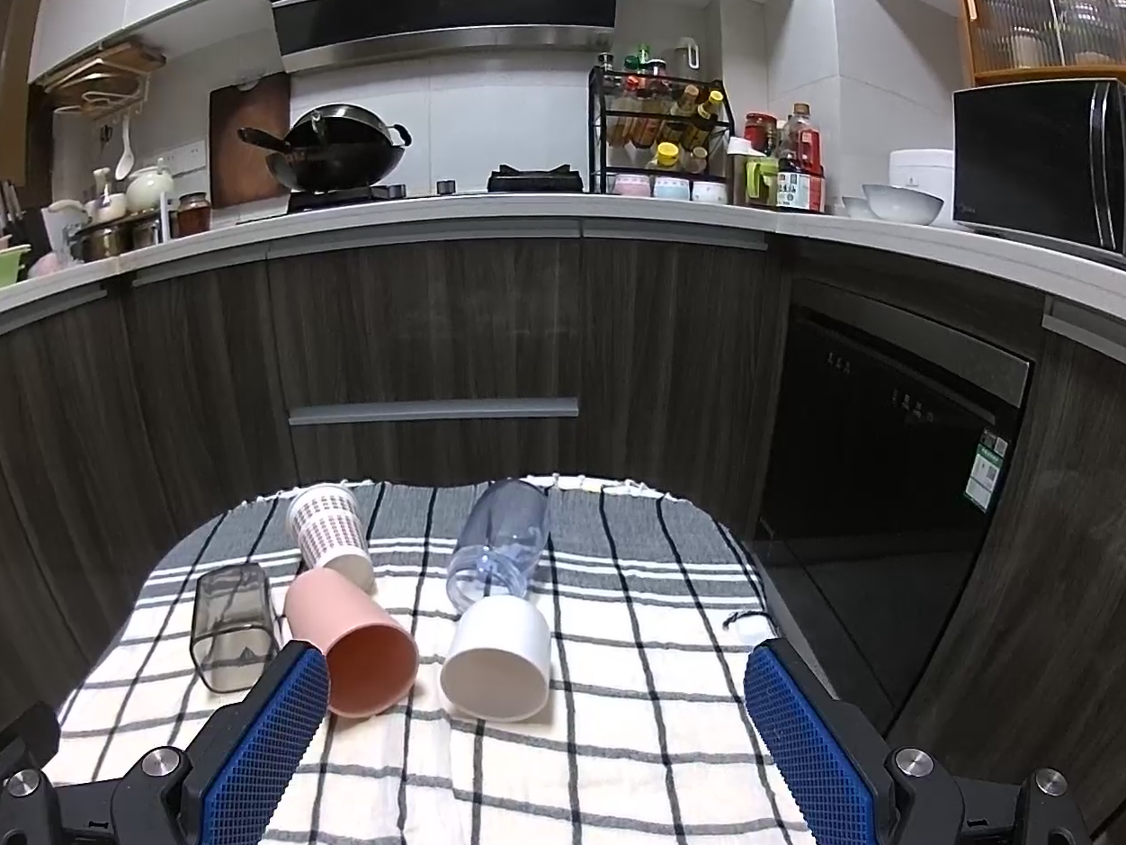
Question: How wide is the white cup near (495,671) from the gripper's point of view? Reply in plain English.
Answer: Looks like 6.2 cm.

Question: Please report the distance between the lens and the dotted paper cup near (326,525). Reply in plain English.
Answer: That's 45.3 cm.

